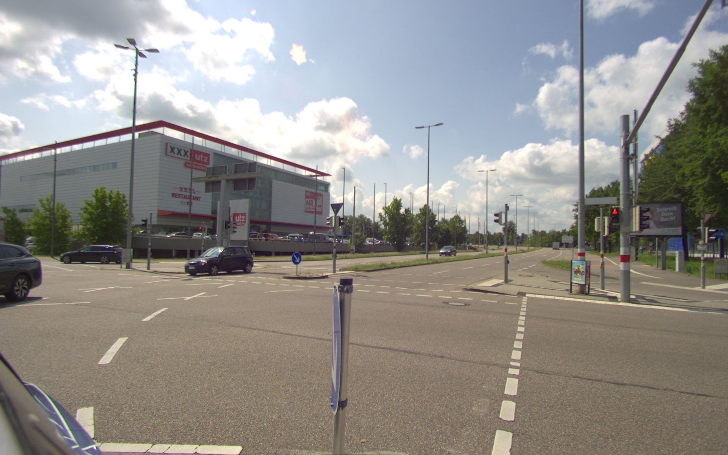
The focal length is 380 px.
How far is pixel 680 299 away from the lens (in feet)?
44.3

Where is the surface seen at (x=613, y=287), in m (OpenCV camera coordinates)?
(11.84, 2.76, 17.53)

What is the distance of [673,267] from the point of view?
3053 centimetres

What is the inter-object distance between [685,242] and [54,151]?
7493cm

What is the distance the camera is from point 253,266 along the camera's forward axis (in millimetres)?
22087

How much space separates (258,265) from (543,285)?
15.2 metres

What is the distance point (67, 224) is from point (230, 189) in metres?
39.9

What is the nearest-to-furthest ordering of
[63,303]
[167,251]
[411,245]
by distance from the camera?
[63,303], [167,251], [411,245]

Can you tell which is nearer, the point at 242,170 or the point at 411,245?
the point at 242,170

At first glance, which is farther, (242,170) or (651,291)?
(242,170)

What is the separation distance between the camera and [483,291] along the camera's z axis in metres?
13.7

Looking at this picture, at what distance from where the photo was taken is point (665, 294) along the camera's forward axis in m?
15.3

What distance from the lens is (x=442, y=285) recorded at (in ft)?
51.1

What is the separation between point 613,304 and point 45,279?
1664cm

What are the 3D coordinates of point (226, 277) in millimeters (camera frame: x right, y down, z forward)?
(-6297, 2369, 17994)

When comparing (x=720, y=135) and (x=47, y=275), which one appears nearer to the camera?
(x=47, y=275)

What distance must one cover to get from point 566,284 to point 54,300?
19.2 m

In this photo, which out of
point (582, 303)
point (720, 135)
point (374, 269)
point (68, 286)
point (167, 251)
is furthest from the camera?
point (167, 251)

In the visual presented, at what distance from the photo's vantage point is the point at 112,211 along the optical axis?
42.0 meters

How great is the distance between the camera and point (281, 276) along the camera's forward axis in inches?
729

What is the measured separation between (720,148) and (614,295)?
21713mm

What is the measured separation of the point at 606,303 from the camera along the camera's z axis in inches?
461

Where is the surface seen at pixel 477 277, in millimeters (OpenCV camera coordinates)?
(6250, 2605, 19816)
